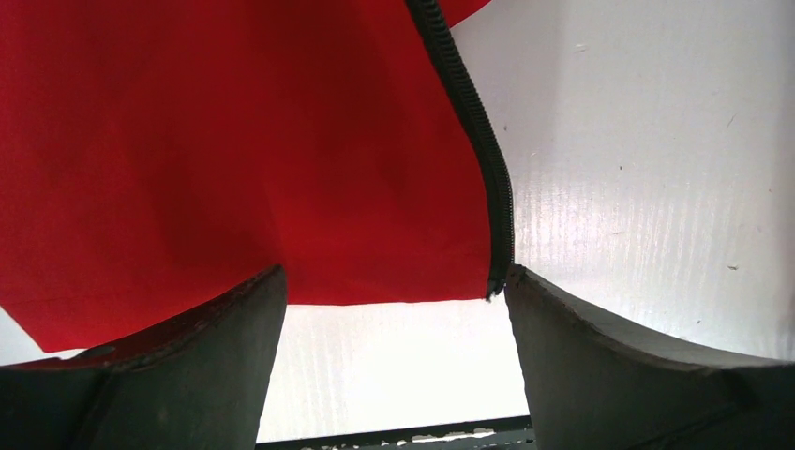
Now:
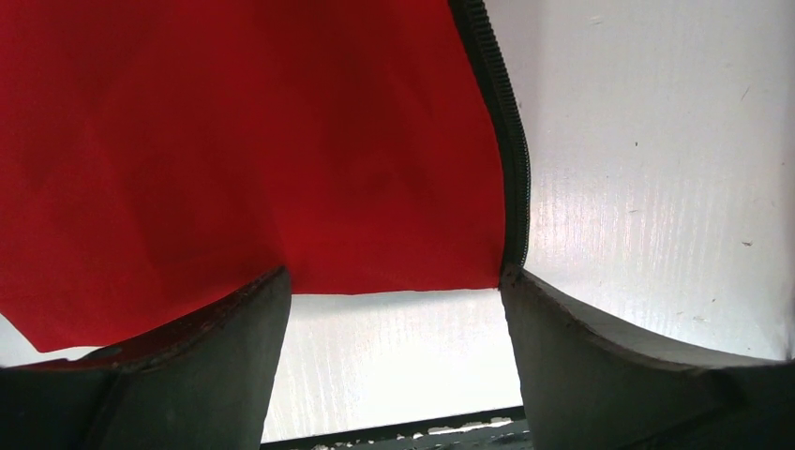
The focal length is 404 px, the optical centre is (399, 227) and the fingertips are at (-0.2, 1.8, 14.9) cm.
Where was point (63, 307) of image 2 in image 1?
[66, 311]
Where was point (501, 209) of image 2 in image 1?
[483, 229]
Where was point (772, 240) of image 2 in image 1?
[758, 264]
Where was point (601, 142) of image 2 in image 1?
[585, 166]
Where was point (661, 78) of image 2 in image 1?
[645, 104]
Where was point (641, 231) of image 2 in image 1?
[625, 252]
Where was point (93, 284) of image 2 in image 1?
[92, 289]
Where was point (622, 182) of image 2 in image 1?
[607, 204]
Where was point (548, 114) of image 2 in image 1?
[533, 138]
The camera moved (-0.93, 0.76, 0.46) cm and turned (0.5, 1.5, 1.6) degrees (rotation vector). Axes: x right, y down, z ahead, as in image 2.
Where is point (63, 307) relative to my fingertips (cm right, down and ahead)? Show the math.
Same point in image 1: (66, 311)
Lens distortion: small
With the camera's turn undone = (66, 311) rotated by (-0.5, -1.5, -1.6) degrees = (50, 326)
Shift in y = 326 − 307 = 19 px
Pixels from centre = 326 − 227 = 99 px
Depth = (focal length × move down − pixels from centre × move ahead) / shift = (404 × 0.76 − 99 × 0.46) / 19 = (307.04 − 45.54) / 19 = 261.5 / 19 = 13.8 cm
Right of the camera = (x − centre x) × depth / focal length = (63 − 399) × 13.8 / 404 = -11.5 cm
Down from the camera = (y − centre y) × depth / focal length = (307 − 227) × 13.8 / 404 = 2.7 cm
Offset = (right, down, depth) − fingertips = (-11.5, 2.7, 13.8) − (-0.2, 1.8, 14.9) = (-11.3, 0.9, -1.1) cm
Between the fingers? no
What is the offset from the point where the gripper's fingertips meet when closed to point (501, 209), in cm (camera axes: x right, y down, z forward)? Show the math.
Same point in image 1: (483, 229)
Lens distortion: small
With the camera's turn undone = (483, 229) rotated by (-0.5, -1.5, -1.6) degrees = (472, 230)
Shift in x = 472 − 501 = -29 px
Pixels from centre = 472 − 399 = 73 px
Depth = (focal length × move right − pixels from centre × move ahead) / shift = (404 × (-0.93) − 73 × 0.46) / (-29) = (-375.72 − 33.58) / (-29) = -409.3 / (-29) = 14.1 cm
Right of the camera = (x − centre x) × depth / focal length = (501 − 399) × 14.1 / 404 = 3.6 cm
Down from the camera = (y − centre y) × depth / focal length = (209 − 227) × 14.1 / 404 = -0.6 cm
Offset = (right, down, depth) − fingertips = (3.6, -0.6, 14.1) − (-0.2, 1.8, 14.9) = (3.8, -2.4, -0.8) cm
Between the fingers? no
